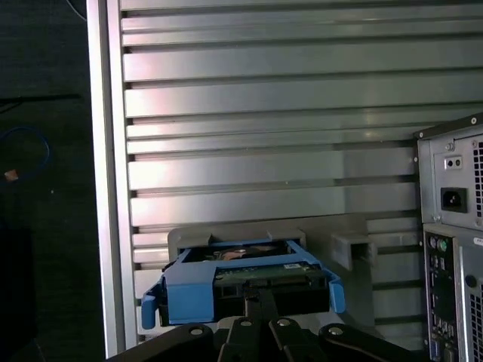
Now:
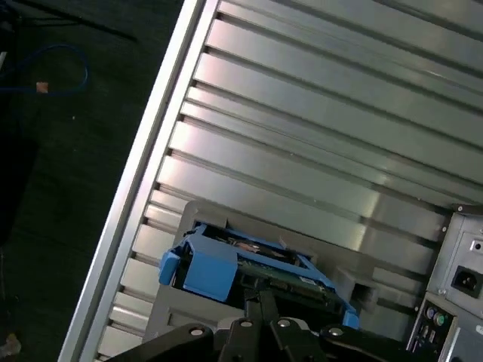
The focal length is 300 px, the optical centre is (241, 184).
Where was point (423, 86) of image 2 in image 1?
[342, 36]
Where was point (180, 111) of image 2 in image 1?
[128, 153]
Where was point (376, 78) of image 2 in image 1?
[295, 47]
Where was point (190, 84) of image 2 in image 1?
[126, 124]
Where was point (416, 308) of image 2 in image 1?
[421, 243]
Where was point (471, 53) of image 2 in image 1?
out of view
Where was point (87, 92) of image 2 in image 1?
[54, 162]
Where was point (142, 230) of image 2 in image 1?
[138, 276]
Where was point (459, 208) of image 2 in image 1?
[421, 134]
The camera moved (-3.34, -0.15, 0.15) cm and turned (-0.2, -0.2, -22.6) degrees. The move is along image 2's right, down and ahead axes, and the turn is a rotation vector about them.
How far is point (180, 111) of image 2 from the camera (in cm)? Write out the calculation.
Same point in image 1: (128, 153)
Lens distortion: small
Corrected for the turn = (128, 153) rotated by (0.2, 0.2, 22.6) degrees = (150, 111)
Parallax in x = 150 − 180 = -30 px
Pixels from centre = 150 − 241 = -91 px
Depth = (focal length × move right − pixels from centre × move ahead) / parallax = (300 × (-3.34) − (-91) × 0.15) / (-30) = (-1002 − (-13.65)) / (-30) = -988.35 / (-30) = 32.9 cm
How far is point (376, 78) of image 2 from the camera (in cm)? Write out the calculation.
Same point in image 1: (295, 47)
Lens distortion: small
Corrected for the turn = (295, 47) rotated by (0.2, 0.2, 22.6) degrees = (345, 77)
Parallax in x = 345 − 376 = -31 px
Pixels from centre = 345 − 241 = 104 px
Depth = (focal length × move right − pixels from centre × move ahead) / parallax = (300 × (-3.34) − 104 × 0.15) / (-31) = (-1002 − 15.6) / (-31) = -1017.6 / (-31) = 32.8 cm
